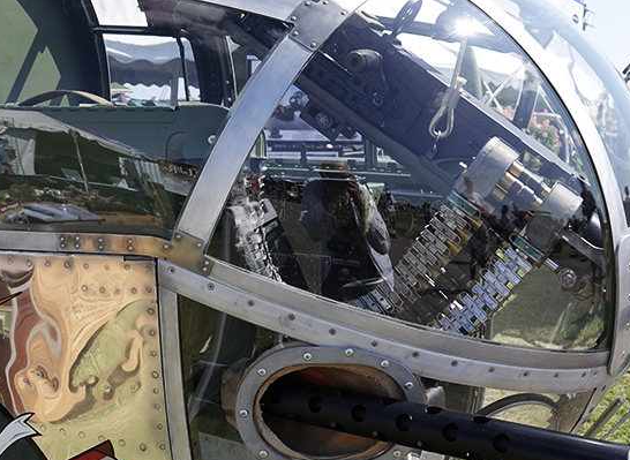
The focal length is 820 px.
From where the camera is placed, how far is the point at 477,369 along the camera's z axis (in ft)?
5.88

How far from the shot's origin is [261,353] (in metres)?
1.74

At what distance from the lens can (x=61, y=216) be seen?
173 centimetres

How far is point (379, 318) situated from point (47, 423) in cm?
73

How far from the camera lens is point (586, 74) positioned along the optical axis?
6.86 feet

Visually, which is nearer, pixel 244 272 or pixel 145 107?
pixel 244 272

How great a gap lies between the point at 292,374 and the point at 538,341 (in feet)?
1.86

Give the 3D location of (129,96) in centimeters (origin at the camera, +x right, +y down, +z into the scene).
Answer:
(-47, -34, 206)

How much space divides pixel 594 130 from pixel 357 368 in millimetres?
813

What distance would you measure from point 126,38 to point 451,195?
919 millimetres

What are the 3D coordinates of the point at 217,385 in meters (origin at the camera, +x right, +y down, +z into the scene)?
(-0.21, 0.33, 1.76)

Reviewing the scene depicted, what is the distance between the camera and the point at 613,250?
1.89 metres

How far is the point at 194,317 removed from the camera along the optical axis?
1.68m

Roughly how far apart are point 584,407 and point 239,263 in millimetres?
998

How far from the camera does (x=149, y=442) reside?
68.6 inches

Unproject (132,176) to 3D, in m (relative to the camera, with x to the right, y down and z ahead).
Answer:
(-0.39, -0.11, 1.73)

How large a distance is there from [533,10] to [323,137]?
77 cm

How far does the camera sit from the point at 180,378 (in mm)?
1706

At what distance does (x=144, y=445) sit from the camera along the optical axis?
1746mm
